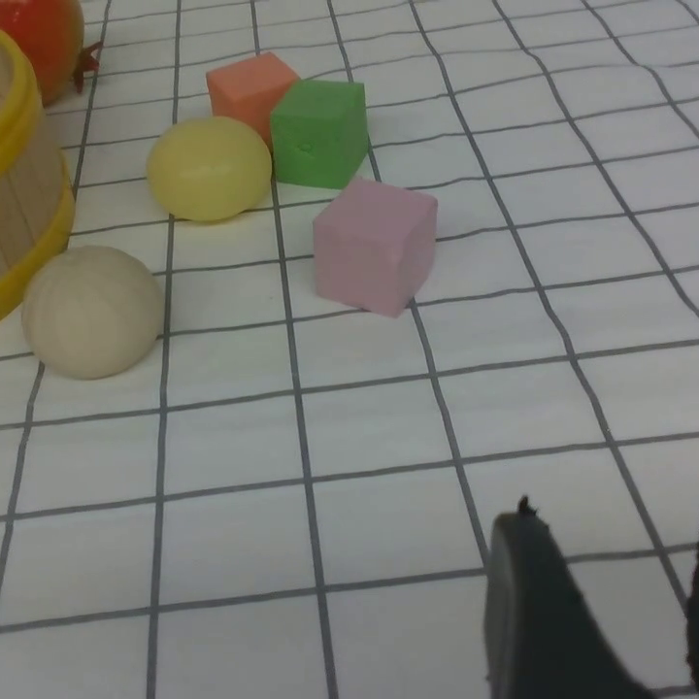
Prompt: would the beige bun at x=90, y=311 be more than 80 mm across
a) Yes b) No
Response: b

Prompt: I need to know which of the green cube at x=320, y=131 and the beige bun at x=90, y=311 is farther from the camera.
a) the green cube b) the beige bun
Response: a

